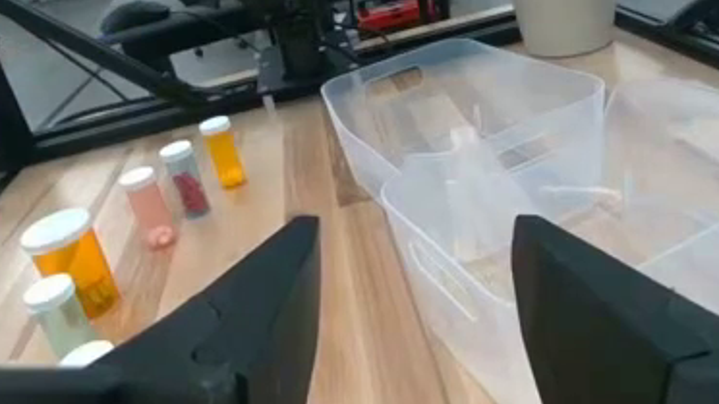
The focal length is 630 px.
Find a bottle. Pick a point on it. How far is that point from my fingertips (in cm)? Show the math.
Where the fingertips would meet: pixel (405, 234), depth ~ 10.9 cm
Bottle: pixel (215, 126), depth ~ 54.7 cm
Forward = object depth - fingertip depth = 54.7 - 10.9 = 43.8 cm
Right of the fingertips ~ -12.3 cm
Down from the fingertips ~ -1.9 cm
Distance = sqrt(forward**2 + right**2 + down**2) = sqrt(43.8**2 + (-12.3)**2 + (-1.9)**2) = 45.5 cm
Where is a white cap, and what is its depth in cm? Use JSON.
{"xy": [57, 230], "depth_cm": 41.3}
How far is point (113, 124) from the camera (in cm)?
76.8
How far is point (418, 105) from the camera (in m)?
0.644
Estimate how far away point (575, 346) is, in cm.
8.1
